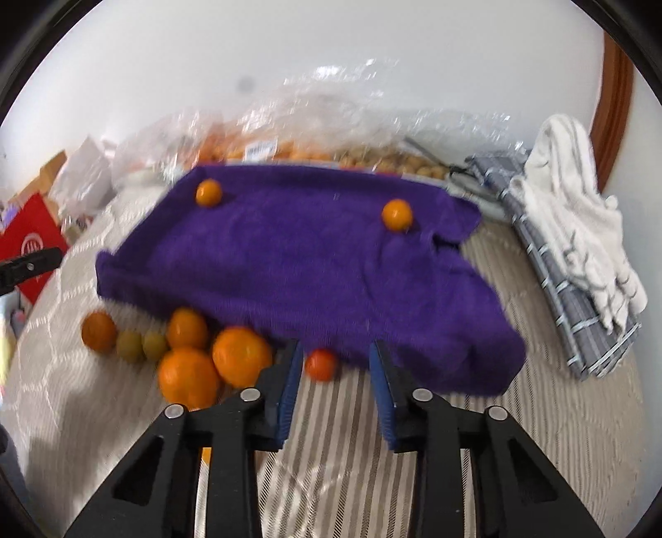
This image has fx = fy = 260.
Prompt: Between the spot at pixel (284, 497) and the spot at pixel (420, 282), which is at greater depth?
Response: spot at pixel (420, 282)

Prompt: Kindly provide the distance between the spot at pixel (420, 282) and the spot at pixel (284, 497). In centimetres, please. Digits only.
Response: 19.4

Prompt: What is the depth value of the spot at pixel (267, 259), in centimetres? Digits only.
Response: 22.9

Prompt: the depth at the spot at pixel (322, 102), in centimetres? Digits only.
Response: 32.2

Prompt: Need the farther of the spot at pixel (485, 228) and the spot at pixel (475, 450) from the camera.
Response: spot at pixel (485, 228)

